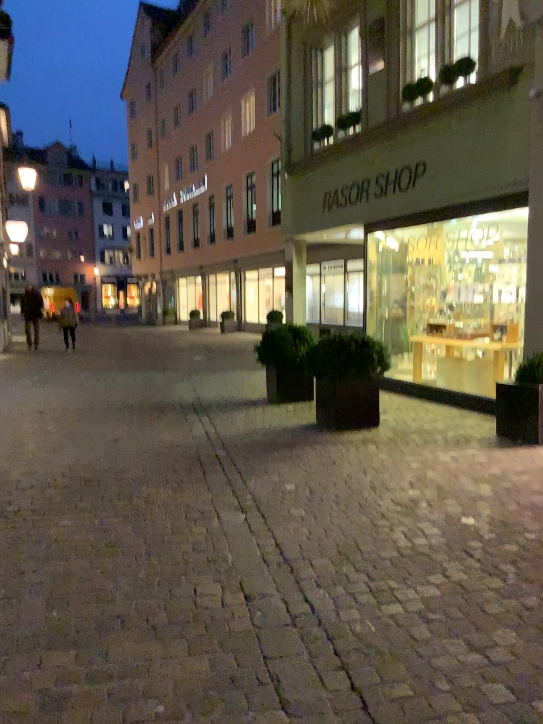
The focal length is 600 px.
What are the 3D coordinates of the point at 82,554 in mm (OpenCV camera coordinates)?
(-941, 1000, 2992)

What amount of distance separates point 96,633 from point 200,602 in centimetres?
45

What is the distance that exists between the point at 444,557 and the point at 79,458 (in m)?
3.00

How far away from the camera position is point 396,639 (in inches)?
90.2

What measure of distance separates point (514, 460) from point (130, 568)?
315 cm

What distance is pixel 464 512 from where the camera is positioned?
3.59 meters

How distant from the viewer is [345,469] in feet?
14.9

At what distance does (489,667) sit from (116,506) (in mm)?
2359

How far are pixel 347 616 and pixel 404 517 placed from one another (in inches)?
46.6

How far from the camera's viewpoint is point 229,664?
2.13 meters

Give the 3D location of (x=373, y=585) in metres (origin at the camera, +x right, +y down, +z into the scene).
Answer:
(0.47, 1.05, 2.71)

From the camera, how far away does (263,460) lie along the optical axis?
478 centimetres

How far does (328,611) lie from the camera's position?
2500mm

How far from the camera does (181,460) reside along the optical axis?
477 cm

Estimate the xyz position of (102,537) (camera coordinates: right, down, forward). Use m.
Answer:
(-0.90, 0.98, 3.21)

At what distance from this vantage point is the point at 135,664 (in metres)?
2.11

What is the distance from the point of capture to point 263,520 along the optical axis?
353cm
